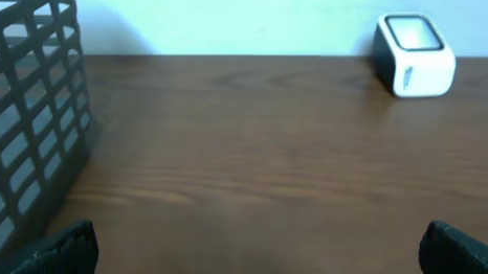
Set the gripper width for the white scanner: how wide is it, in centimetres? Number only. 11.9
